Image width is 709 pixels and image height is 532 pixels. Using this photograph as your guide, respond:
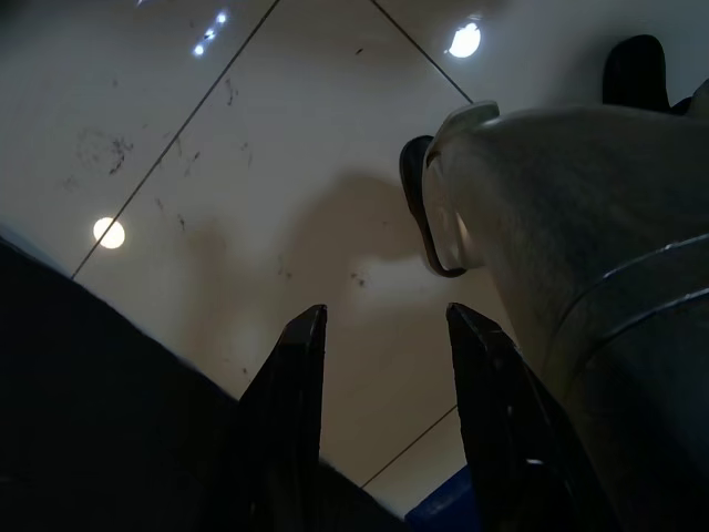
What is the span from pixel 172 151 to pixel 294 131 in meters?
0.159

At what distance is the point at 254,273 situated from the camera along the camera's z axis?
24.55 inches

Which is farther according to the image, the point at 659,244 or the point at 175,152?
the point at 175,152

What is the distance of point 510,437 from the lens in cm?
7.1

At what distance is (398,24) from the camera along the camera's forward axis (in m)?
0.526

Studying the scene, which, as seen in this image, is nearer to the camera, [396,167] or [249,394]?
[249,394]

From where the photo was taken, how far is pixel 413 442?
2.310ft

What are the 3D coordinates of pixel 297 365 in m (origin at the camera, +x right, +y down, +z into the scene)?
(-0.012, 0.019, 0.085)

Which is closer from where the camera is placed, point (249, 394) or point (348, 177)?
point (249, 394)

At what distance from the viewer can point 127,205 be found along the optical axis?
1.961ft

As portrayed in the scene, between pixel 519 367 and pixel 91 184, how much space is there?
642 mm

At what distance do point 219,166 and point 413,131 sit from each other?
0.251 m

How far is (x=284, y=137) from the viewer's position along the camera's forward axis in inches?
22.55

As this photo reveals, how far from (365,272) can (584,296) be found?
52.2cm

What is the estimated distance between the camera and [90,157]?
57.9 cm

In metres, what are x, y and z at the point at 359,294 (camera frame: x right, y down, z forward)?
(0.000, 0.039, 0.629)

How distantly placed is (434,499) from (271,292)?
434 millimetres

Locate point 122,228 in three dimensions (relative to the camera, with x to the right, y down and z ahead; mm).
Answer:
(-315, -49, 605)

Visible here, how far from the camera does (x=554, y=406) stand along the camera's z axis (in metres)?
0.075

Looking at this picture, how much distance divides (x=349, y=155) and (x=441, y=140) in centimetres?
25.8

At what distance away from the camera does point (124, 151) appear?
0.578 meters
